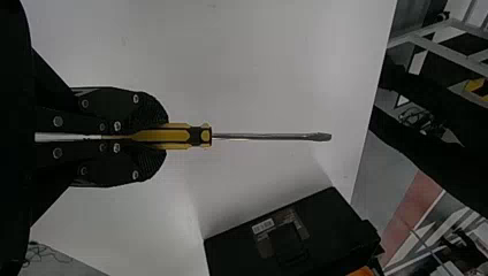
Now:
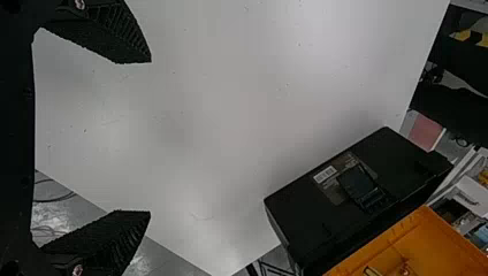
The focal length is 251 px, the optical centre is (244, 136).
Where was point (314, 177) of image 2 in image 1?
[253, 227]
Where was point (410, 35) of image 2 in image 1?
[337, 117]
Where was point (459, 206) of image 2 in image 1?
[479, 254]
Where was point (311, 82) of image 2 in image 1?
[232, 153]
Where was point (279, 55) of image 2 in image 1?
hidden
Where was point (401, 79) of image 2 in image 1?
[339, 150]
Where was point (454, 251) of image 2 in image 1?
out of view
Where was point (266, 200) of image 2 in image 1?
[205, 241]
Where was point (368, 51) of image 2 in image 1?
[291, 129]
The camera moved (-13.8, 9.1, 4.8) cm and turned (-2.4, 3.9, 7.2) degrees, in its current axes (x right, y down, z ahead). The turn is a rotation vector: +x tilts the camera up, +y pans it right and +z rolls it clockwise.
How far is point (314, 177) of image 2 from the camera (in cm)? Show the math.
In image 1: (253, 227)
Lens distortion: small
With the camera's turn undone = (253, 227) rotated by (2.4, -3.9, -7.2) degrees = (246, 214)
Shift in x = 246 − 314 = -68 px
Pixels from centre = 246 − 244 = 2 px
Depth = (focal length × move right − pixels from centre × move ahead) / shift = (251 × (-13.8) − 2 × 4.8) / (-68) = (-3463.8 − 9.6) / (-68) = -3473.4 / (-68) = 51.1 cm
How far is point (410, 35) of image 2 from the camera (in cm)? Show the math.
In image 1: (337, 117)
Lens distortion: small
With the camera's turn undone = (337, 117) rotated by (2.4, -3.9, -7.2) degrees = (315, 97)
Shift in x = 315 − 410 = -95 px
Pixels from centre = 315 − 244 = 71 px
Depth = (focal length × move right − pixels from centre × move ahead) / shift = (251 × (-13.8) − 71 × 4.8) / (-95) = (-3463.8 − 340.8) / (-95) = -3804.6 / (-95) = 40.0 cm
